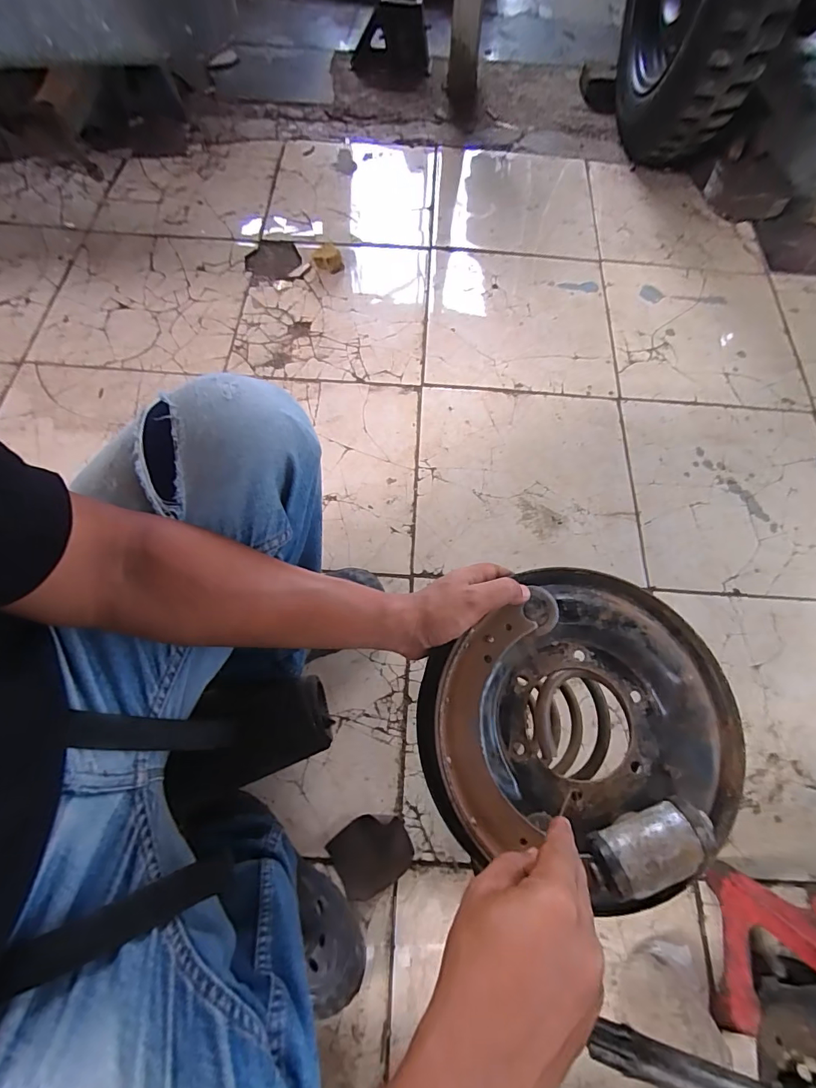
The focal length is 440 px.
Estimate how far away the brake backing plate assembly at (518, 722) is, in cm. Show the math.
Endpoints: (597, 570), (597, 916)
Physical span ≈ 29.0 cm
Apparent span = 916 - 570 = 346 px
Distance from the camera = focal length × physical span / apparent span = 440 × 29.0 / 346 = 36.9 cm
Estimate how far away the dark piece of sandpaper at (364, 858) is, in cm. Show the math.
Endpoints: (335, 872), (409, 835)
Physical span ≈ 11.3 cm
Apparent span = √((409 - 335)² + (872 - 835)²) = 83 px
Distance from the camera = focal length × physical span / apparent span = 440 × 11.3 / 83 = 59.9 cm
